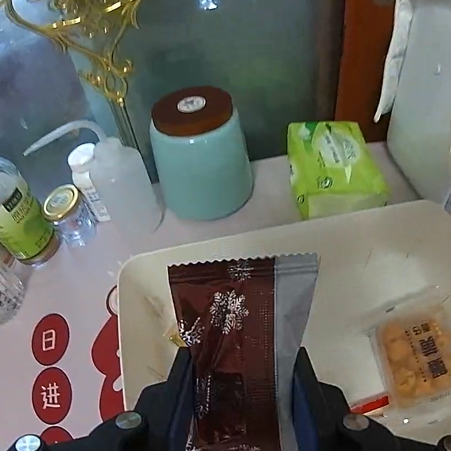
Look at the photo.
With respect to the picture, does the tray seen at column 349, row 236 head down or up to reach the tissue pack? up
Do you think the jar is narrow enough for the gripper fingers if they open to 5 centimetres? no
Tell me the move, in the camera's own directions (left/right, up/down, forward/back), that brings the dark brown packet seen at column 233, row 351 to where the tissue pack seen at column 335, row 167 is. 10.8 centimetres right, 13.9 centimetres up, 23.5 centimetres forward
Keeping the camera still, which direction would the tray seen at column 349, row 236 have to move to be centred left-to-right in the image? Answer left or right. left
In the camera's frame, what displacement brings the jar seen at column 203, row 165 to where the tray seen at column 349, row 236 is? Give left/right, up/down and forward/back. 14.2 centimetres right, 7.6 centimetres down, 2.5 centimetres back
